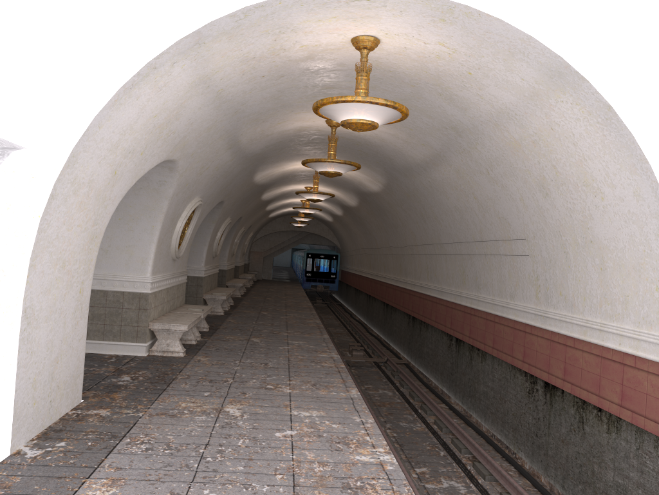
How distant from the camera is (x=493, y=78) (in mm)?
5937

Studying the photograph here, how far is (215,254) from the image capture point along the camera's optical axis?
53.5 ft

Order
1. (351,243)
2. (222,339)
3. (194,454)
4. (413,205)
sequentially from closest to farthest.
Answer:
1. (194,454)
2. (222,339)
3. (413,205)
4. (351,243)

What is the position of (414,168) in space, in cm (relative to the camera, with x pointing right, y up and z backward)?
(162, 150, -1083)

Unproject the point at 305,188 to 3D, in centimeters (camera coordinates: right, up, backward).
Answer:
(-81, 198, -1922)

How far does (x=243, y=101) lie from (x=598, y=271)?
470cm

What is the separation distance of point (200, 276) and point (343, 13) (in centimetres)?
1056

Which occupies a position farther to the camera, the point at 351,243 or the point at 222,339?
the point at 351,243

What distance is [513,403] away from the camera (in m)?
8.75

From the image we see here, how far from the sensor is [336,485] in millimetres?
4356

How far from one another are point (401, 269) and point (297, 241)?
19.5m

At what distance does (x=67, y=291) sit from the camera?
5459 mm

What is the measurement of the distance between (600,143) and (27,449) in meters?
5.73

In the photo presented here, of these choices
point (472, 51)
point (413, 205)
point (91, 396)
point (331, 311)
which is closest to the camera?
point (472, 51)

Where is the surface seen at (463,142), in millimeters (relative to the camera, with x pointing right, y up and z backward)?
(1888, 1481, -8032)

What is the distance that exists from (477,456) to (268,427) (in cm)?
373

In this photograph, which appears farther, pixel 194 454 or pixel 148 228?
pixel 148 228

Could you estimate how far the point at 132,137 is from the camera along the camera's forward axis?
5610mm

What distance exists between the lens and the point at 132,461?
4542 millimetres

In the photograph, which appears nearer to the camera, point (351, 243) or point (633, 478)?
point (633, 478)

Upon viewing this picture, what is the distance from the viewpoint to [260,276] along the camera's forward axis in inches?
1379

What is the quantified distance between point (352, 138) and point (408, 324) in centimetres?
711

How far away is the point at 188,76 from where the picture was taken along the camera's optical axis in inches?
215
